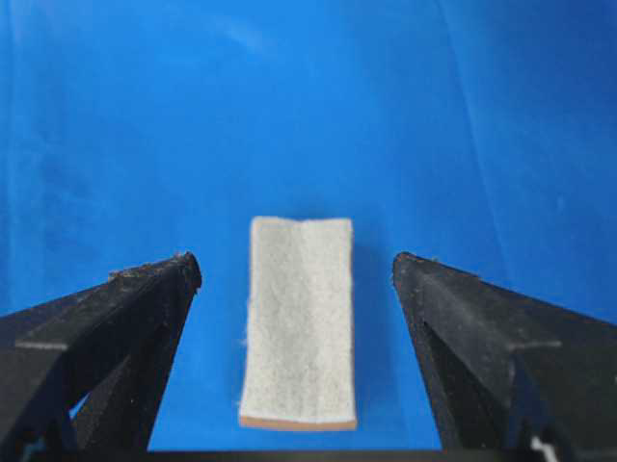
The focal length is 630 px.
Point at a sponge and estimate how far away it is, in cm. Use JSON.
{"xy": [299, 377], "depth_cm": 31.1}
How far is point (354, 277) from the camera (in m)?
0.352
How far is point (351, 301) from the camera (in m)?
0.333
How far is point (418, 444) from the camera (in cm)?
31.8
